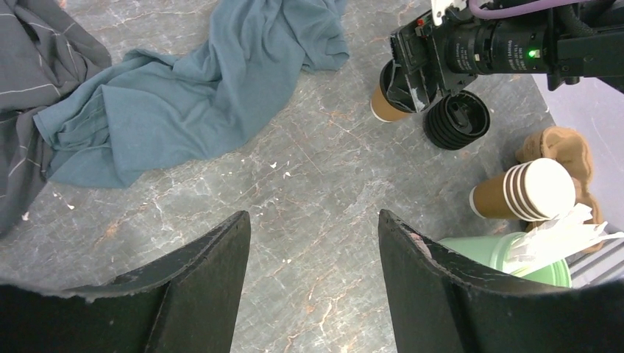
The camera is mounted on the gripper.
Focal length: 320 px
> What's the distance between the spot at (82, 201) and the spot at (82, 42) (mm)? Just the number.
225
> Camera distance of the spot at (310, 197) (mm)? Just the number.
488
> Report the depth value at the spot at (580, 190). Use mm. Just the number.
537
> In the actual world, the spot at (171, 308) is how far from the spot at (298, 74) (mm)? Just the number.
484
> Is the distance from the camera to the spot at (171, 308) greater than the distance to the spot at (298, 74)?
No.
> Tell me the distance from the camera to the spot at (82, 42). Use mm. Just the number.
440
